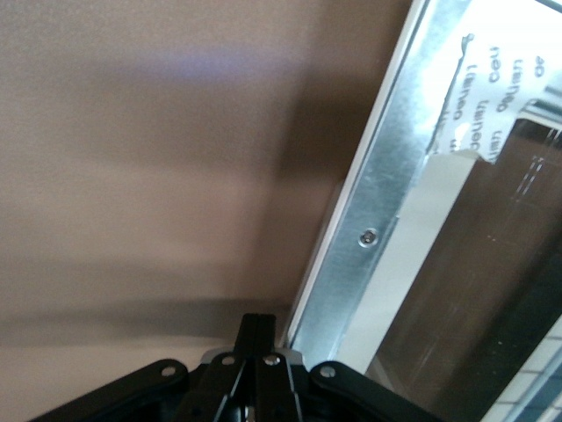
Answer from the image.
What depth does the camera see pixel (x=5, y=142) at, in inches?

I'd say 4.2 in.

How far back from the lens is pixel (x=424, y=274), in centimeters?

Depth: 17.4 cm.

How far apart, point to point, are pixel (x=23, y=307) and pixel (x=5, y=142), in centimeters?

Just about 6.6 cm.

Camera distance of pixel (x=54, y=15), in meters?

Roughly 0.096 m.

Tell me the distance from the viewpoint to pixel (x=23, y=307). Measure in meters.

Close to 0.131 m.

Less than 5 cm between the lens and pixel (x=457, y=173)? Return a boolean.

false

